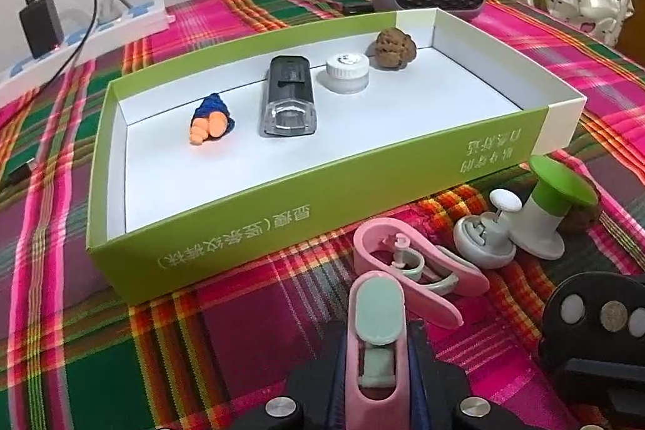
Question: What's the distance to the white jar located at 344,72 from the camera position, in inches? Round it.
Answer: 8in

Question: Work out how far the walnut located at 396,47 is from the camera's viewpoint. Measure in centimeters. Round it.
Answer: 23cm

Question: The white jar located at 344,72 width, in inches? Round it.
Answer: 1in

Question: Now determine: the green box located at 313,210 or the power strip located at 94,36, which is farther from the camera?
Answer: The power strip

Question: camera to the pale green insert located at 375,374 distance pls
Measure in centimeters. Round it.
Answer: 10cm

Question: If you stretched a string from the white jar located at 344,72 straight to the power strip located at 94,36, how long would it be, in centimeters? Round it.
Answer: 31cm

